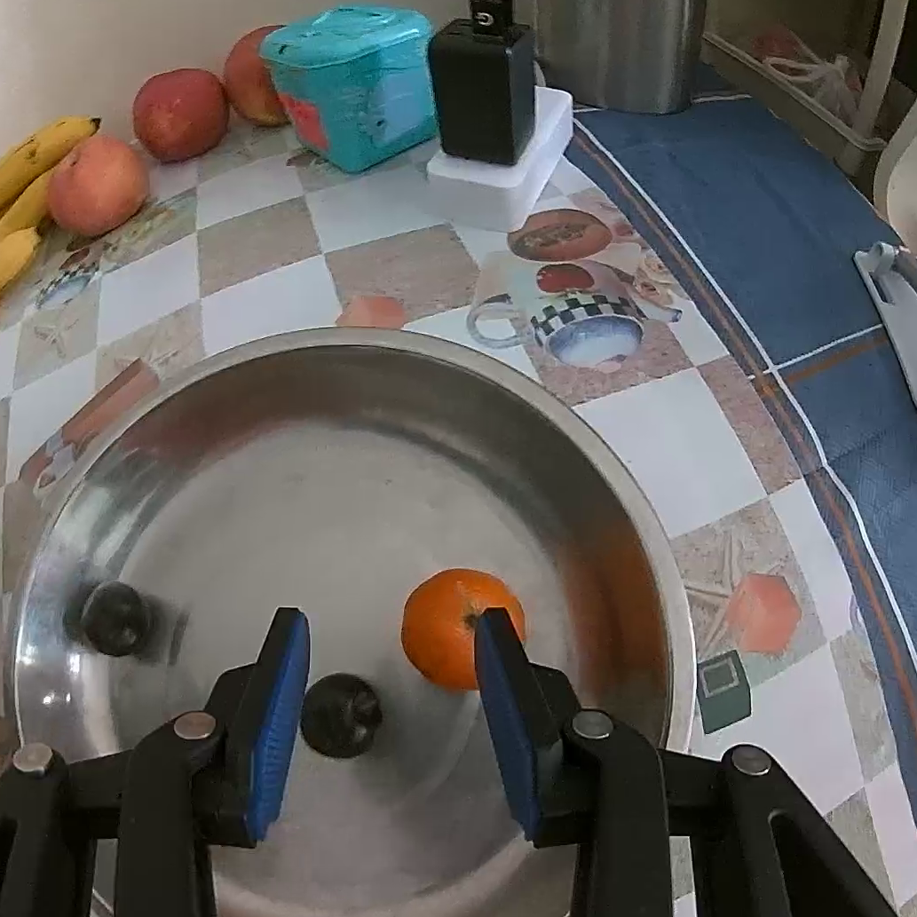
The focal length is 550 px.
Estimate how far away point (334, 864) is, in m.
0.15
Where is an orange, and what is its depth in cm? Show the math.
Position in the image: (446, 604)
Opposite edges: (416, 668), (502, 582)
Span in the image = √((502 - 416)² + (668 - 582)²) = 122 px
Real span ≈ 3.6 cm
Distance = focal length × real span / span in the image = 550 × 3.6 / 122 = 16.2 cm
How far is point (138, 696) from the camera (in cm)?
18.4
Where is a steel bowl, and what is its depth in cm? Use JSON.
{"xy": [318, 472], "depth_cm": 20.6}
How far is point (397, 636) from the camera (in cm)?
17.9
